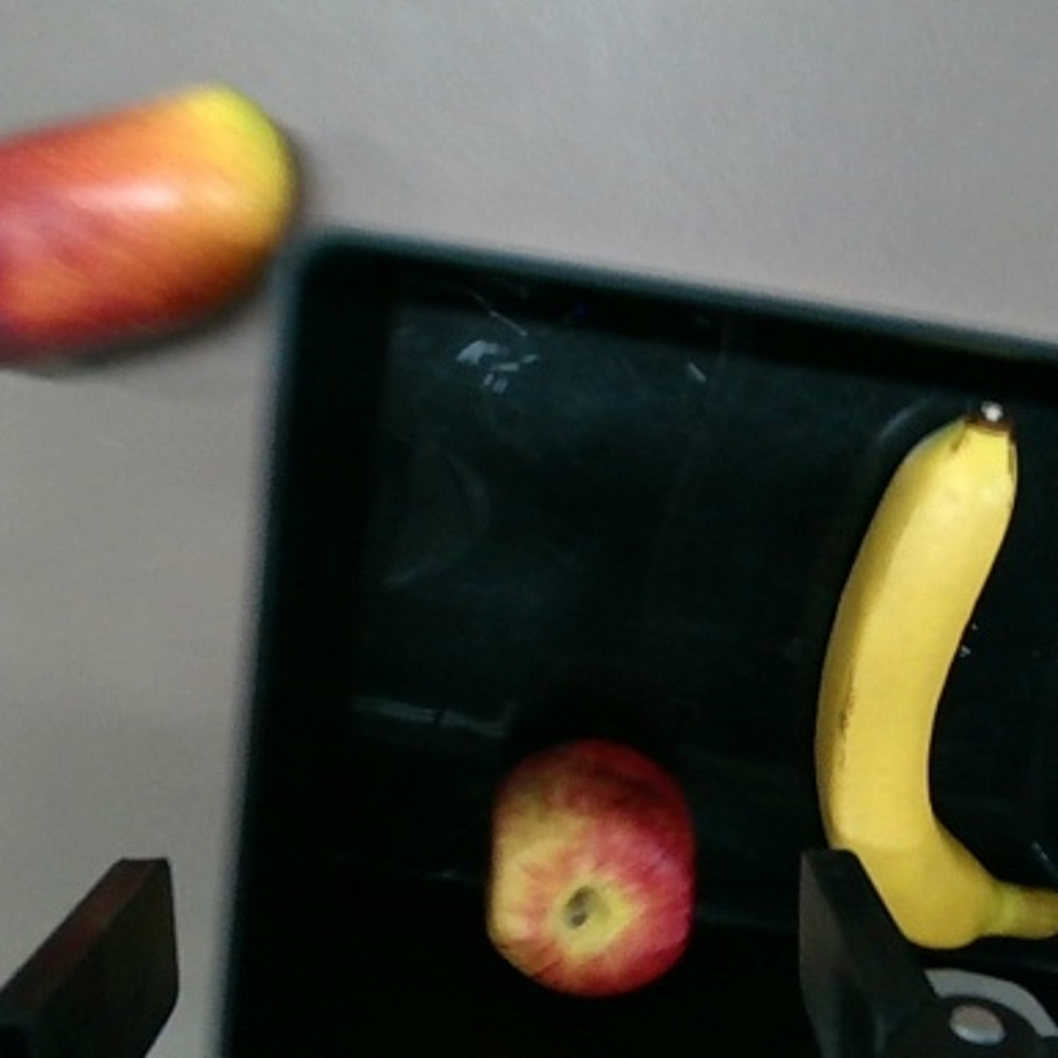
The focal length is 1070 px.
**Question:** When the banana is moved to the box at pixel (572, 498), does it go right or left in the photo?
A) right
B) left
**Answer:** B

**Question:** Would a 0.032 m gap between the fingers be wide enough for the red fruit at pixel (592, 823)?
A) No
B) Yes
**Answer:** A

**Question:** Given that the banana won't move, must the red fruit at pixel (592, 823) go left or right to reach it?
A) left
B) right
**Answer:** B

